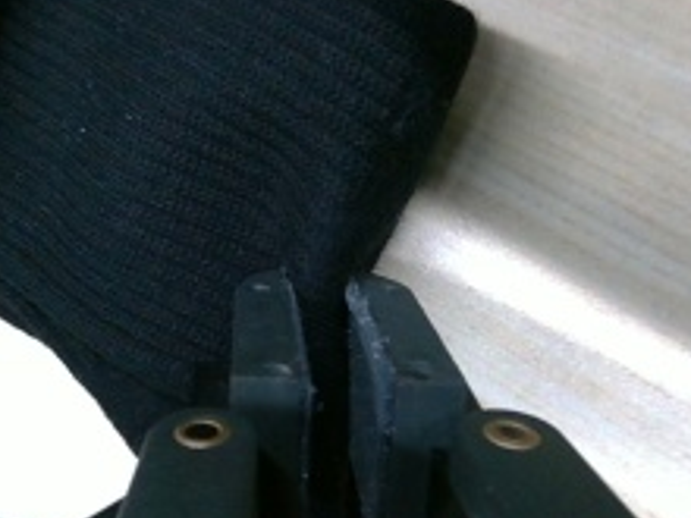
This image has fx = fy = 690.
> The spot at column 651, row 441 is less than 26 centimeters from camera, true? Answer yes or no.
Yes
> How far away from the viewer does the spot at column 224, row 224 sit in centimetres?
9.9
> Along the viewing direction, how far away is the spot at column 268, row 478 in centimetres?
7.3
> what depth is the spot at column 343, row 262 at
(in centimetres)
9.6
